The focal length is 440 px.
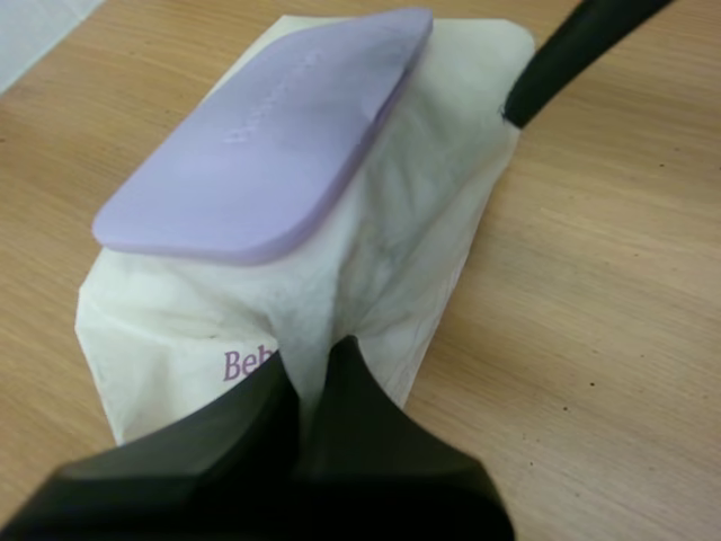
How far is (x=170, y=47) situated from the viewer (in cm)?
28.7

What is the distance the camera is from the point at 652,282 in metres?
0.184

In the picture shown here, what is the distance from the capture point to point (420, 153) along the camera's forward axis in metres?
0.132

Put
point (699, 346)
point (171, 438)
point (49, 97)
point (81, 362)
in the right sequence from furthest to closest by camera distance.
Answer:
point (49, 97) → point (81, 362) → point (699, 346) → point (171, 438)

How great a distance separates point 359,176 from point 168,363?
0.073m

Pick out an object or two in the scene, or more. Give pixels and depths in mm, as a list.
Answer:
- flat pale purple lid (272, 135): 113 mm

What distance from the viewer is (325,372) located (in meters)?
0.100

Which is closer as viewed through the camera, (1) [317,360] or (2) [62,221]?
(1) [317,360]

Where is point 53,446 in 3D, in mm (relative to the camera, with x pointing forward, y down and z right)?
(179, 74, -130)

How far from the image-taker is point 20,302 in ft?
0.693

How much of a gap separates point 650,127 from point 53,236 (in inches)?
12.28

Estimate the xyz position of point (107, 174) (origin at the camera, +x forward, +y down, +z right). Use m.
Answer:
(0.243, -0.053, -0.146)

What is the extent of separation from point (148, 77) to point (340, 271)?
24.9cm

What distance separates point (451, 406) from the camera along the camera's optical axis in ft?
0.562

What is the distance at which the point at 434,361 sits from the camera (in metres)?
0.179

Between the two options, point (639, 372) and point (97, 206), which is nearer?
point (639, 372)

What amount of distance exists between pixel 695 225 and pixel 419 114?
0.476 ft

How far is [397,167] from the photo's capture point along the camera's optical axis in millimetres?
125
